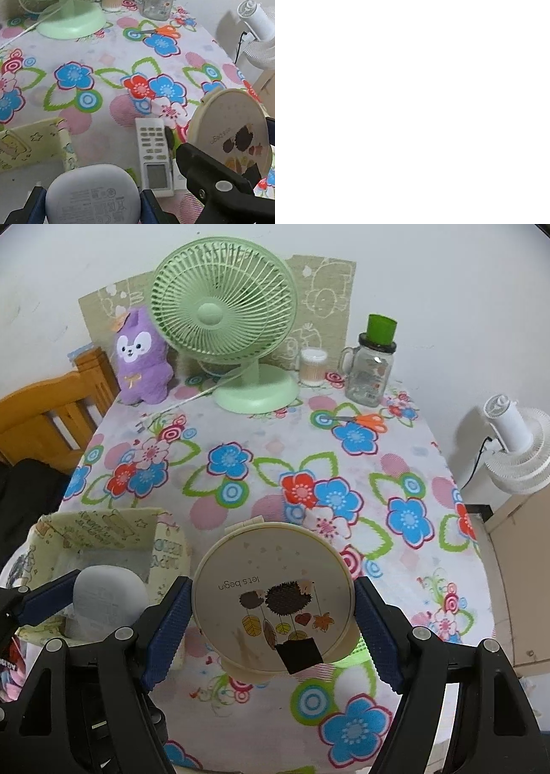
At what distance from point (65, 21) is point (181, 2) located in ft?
1.474

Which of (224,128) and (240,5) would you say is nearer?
(224,128)

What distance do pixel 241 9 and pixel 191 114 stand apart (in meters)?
0.579

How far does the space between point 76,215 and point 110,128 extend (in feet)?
0.769

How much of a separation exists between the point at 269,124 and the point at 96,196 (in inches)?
5.19

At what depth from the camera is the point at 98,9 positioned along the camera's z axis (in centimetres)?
49.1

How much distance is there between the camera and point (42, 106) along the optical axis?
0.328m

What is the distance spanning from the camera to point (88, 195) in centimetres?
9.8

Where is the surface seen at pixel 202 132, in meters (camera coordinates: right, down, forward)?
(0.038, 0.011, 0.117)

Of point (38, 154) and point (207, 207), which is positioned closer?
point (207, 207)

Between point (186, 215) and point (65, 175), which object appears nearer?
point (65, 175)

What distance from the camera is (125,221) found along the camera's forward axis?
0.099m

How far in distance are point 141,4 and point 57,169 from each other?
468 millimetres

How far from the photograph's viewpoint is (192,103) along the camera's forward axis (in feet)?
1.269

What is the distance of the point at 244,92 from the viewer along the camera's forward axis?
130 mm

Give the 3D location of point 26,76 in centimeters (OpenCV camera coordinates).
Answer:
(-21.0, -7.4, 36.0)

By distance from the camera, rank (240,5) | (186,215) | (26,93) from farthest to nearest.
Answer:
(240,5) > (26,93) > (186,215)

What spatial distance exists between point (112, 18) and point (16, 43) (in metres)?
0.248

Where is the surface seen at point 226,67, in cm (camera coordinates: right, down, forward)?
(22.2, -11.1, 47.6)

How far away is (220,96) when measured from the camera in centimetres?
12.4

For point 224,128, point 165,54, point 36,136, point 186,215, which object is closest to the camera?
point 224,128

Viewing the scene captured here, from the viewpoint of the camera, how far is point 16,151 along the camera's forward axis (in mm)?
212

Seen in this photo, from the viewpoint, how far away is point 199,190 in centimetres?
8.7
